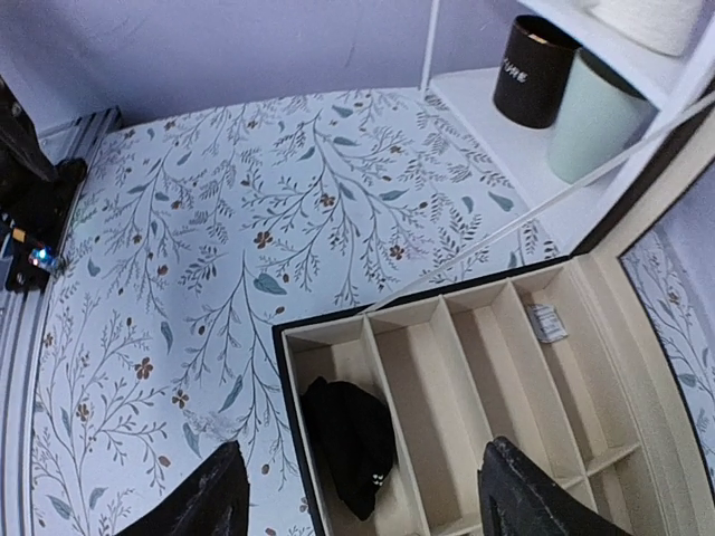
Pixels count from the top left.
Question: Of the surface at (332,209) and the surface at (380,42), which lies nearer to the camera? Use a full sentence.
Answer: In this photo, of the surface at (332,209) and the surface at (380,42), the one closer to the camera is the surface at (332,209).

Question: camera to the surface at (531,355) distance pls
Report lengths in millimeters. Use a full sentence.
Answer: The camera's distance to the surface at (531,355) comes out to 259 mm.

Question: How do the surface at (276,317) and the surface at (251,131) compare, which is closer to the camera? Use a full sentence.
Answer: Depth-wise, of the surface at (276,317) and the surface at (251,131), the nearer is the surface at (276,317).

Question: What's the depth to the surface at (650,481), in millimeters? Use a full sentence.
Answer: Along the camera's viewing axis, the surface at (650,481) is 198 mm out.

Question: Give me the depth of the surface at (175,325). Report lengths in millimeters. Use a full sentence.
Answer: In camera coordinates, the surface at (175,325) has a depth of 308 mm.

